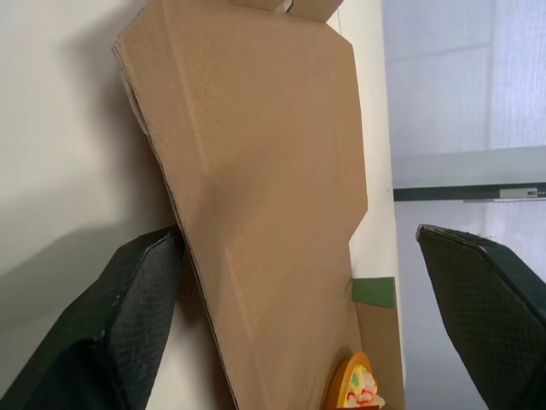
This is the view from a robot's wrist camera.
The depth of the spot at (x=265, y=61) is 15 centimetres.
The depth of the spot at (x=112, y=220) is 9 centimetres.
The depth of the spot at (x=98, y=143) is 9 centimetres.
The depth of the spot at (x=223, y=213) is 11 centimetres.
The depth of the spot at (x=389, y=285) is 32 centimetres.
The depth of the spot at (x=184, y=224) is 9 centimetres.
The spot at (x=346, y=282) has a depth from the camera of 32 centimetres.
